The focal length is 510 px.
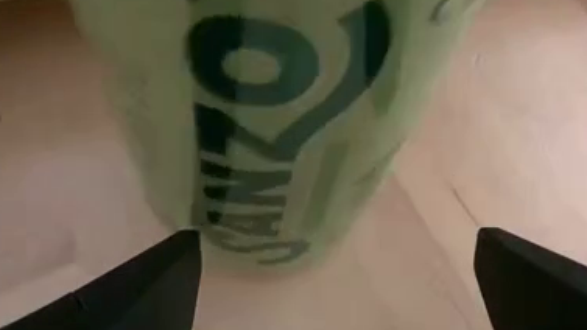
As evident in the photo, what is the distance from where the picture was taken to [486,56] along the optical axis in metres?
0.18

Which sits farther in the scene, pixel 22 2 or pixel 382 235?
pixel 22 2

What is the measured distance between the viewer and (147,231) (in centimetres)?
13.6

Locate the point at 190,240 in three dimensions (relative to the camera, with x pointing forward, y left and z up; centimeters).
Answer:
(9.9, 2.0, -1.5)

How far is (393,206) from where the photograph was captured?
0.15 metres

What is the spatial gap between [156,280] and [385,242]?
3.06 inches

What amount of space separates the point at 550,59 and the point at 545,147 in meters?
0.04

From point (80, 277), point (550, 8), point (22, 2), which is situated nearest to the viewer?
point (80, 277)

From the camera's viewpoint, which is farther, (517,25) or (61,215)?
(517,25)

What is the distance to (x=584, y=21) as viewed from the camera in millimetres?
193

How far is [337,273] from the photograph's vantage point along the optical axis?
0.14m

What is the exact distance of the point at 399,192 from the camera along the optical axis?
5.87 inches

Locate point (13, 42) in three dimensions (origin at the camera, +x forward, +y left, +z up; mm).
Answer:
(161, 90, 39)

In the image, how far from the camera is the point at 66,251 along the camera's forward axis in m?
0.13

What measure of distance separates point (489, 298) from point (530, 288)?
1.6 cm

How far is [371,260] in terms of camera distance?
138mm

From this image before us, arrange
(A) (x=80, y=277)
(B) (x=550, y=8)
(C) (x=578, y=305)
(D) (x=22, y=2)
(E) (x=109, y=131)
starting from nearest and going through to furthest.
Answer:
(C) (x=578, y=305) < (A) (x=80, y=277) < (E) (x=109, y=131) < (D) (x=22, y=2) < (B) (x=550, y=8)

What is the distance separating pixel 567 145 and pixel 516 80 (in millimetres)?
28

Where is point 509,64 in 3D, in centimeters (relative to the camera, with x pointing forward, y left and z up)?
(17.8, -7.7, 3.6)

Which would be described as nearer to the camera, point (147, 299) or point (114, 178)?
point (147, 299)

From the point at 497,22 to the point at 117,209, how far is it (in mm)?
149

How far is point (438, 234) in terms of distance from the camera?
144 millimetres

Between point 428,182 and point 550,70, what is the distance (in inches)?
2.73
